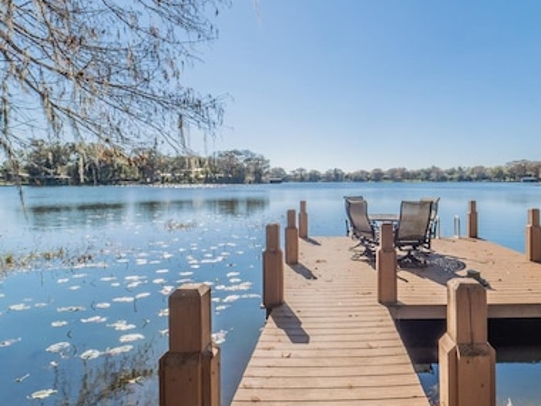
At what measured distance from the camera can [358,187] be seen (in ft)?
244

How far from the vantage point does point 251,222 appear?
1777cm

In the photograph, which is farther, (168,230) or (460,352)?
(168,230)

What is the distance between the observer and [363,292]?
5.06 meters

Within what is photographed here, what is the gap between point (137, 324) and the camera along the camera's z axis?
5777 mm

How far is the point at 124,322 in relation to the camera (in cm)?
584

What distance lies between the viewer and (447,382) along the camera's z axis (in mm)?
1692

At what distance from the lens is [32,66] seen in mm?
3012

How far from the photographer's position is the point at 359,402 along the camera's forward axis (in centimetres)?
256

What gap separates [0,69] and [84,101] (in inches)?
19.0

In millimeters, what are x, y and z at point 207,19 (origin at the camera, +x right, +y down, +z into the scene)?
(-407, -1271, 3012)

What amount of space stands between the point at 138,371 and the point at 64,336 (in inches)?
60.7

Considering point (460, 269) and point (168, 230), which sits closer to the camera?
point (460, 269)

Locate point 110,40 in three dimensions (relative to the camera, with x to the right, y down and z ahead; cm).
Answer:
(-104, -109, 303)

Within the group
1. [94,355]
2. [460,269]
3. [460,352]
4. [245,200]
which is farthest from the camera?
[245,200]

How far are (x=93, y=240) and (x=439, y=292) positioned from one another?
10919 mm

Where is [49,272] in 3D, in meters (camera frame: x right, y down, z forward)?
(-4.24, 1.40, 8.97)

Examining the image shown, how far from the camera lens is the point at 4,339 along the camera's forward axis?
17.8 ft

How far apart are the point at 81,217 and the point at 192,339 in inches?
797

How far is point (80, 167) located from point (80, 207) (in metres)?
26.3

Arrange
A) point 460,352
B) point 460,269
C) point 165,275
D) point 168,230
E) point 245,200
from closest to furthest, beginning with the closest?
point 460,352, point 460,269, point 165,275, point 168,230, point 245,200

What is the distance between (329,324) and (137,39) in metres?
2.95

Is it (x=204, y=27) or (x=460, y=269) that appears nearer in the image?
(x=204, y=27)
